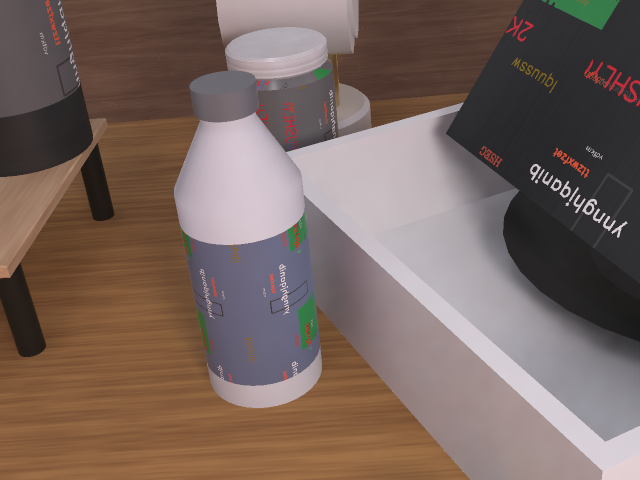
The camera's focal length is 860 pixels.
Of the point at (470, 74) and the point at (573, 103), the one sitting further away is the point at (470, 74).
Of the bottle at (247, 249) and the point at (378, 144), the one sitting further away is the point at (378, 144).
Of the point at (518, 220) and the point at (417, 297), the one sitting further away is the point at (518, 220).
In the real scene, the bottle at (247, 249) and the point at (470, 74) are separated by 0.704 m, point to point.
